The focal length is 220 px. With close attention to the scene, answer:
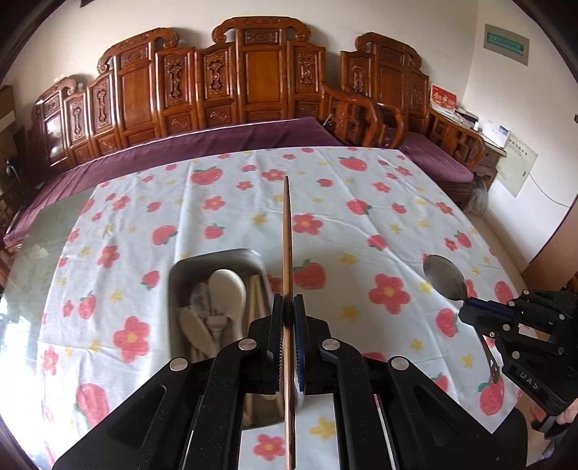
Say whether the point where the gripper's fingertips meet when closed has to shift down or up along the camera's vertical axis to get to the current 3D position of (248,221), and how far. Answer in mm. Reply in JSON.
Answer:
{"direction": "up", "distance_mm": 79}

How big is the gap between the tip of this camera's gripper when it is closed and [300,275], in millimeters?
191

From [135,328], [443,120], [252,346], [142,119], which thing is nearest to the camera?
[252,346]

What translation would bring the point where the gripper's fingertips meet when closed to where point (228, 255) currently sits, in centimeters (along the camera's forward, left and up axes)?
(14.9, 7.7, 2.2)

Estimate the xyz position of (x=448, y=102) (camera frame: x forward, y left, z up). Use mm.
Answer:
(1076, -1207, 1081)

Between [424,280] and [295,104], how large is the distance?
43.72 inches

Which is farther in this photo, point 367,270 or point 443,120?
point 443,120

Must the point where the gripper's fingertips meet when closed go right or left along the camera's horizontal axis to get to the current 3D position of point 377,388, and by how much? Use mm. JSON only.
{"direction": "right", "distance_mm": 32}

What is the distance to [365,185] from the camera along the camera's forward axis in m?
0.488

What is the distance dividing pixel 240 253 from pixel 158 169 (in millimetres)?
438

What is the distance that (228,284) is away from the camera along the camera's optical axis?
10.71 inches

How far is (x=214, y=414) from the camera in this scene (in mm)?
46

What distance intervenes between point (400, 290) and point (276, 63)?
1196 mm

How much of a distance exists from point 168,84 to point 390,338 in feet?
4.417

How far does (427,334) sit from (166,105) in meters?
1.361

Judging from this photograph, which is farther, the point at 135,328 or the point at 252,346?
the point at 135,328

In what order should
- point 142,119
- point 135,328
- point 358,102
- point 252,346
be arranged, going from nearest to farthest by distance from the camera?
point 252,346 < point 135,328 < point 358,102 < point 142,119

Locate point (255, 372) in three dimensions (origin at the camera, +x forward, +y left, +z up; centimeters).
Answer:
(7.0, 1.2, -4.6)

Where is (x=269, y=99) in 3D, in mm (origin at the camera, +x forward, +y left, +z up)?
(994, 102, 778)

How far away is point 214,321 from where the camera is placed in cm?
25.5

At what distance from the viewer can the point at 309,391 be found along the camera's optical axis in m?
0.065

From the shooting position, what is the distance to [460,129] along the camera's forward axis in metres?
0.901

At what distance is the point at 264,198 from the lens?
0.433 metres

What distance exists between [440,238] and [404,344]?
260 millimetres

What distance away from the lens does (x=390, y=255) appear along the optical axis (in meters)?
0.354

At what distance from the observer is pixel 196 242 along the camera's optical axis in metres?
0.351
